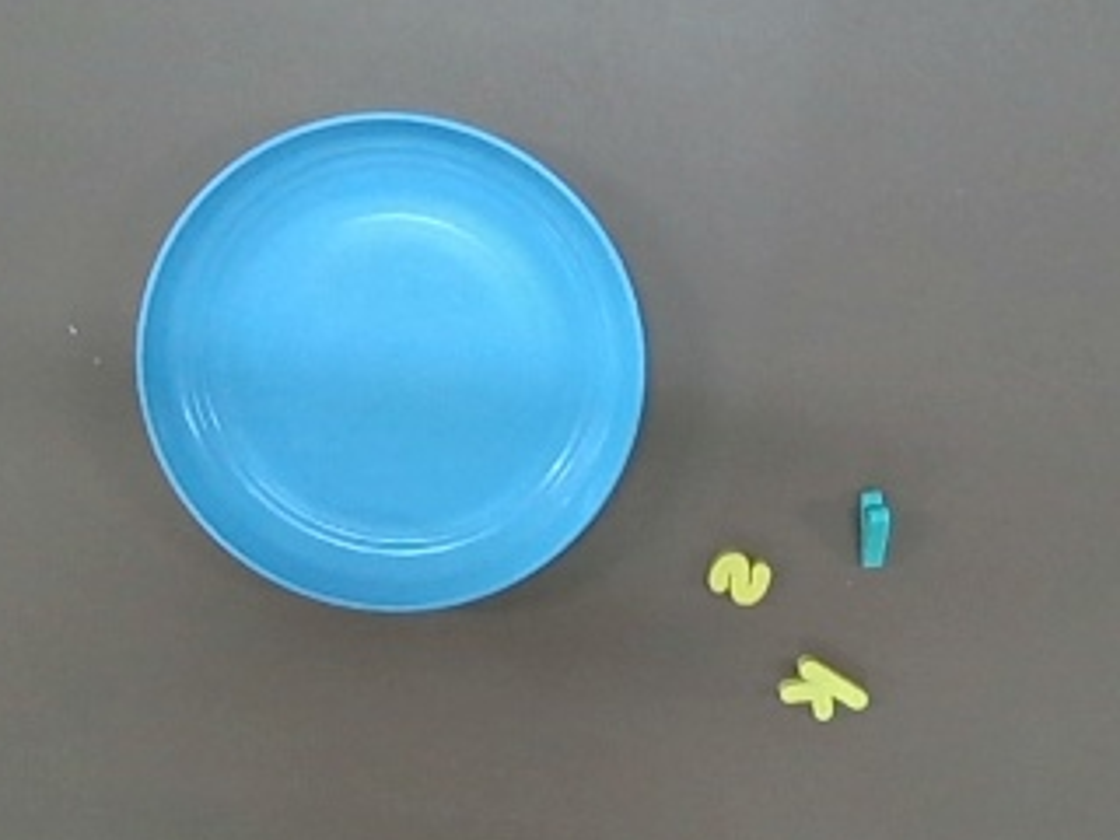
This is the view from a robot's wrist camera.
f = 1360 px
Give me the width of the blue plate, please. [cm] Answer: About 19.9cm.
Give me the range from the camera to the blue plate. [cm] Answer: About 54.9cm.
